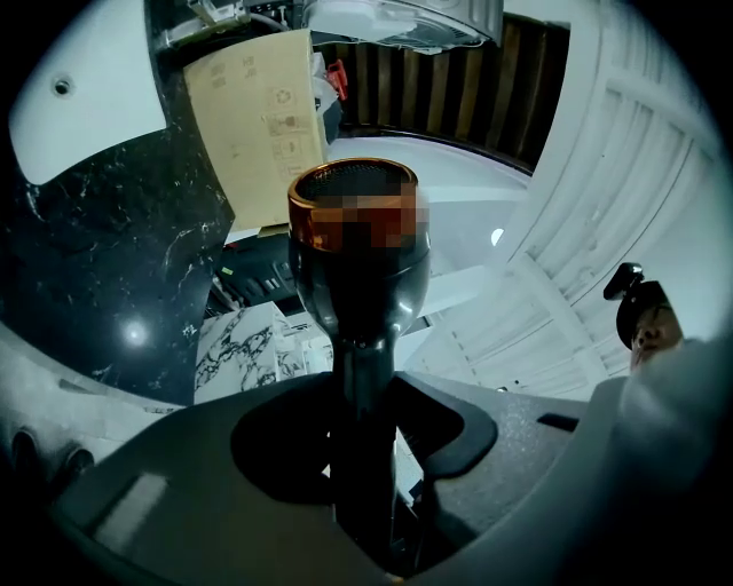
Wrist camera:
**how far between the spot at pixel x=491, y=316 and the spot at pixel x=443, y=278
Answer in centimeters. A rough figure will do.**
110 cm

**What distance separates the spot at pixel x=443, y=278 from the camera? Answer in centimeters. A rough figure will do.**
155 cm

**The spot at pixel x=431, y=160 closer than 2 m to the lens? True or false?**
true

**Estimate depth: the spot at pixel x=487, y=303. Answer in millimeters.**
1992 mm

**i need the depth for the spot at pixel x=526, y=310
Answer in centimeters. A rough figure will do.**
148 cm

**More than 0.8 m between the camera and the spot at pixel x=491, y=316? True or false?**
true

